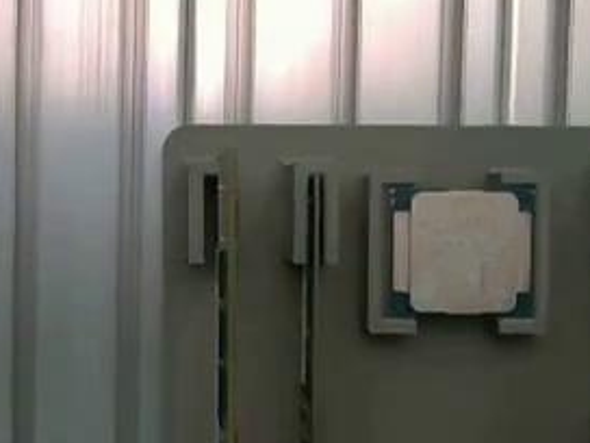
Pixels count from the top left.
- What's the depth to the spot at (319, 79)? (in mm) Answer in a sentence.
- From the lens, the spot at (319, 79) is about 326 mm away.
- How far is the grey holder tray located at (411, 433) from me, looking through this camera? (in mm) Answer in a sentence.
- From the viewpoint of this photo, the grey holder tray located at (411, 433) is 323 mm away.
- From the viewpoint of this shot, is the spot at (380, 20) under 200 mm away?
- No
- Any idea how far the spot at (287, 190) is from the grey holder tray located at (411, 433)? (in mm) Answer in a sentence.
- A straight line from the spot at (287, 190) to the grey holder tray located at (411, 433) would be 101 mm long.
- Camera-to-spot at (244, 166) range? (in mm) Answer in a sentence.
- Looking through the camera, the spot at (244, 166) is about 313 mm away.
